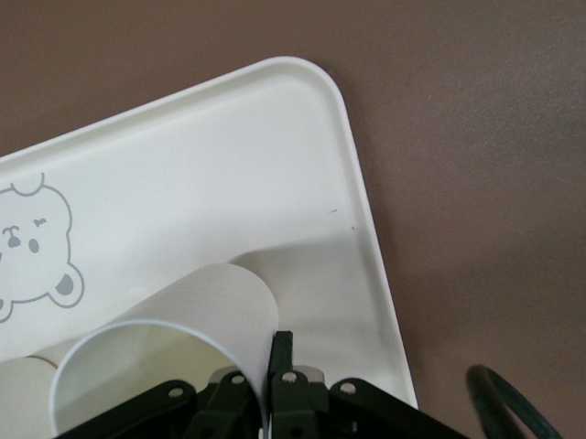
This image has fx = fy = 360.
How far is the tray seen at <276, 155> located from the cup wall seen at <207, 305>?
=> 9.7 centimetres or so.
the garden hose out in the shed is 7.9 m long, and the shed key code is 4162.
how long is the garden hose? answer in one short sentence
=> the garden hose is 7.9 m long.
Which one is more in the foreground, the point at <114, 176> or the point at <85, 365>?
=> The point at <85, 365>, by the look of it.
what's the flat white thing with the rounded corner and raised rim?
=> a tray
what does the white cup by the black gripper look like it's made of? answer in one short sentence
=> it looks like it's made of paper.
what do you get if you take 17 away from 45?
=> 28
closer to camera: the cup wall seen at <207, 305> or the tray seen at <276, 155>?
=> The cup wall is nearer.
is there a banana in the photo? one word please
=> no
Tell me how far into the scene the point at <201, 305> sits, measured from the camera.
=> Close to 12.7 centimetres.
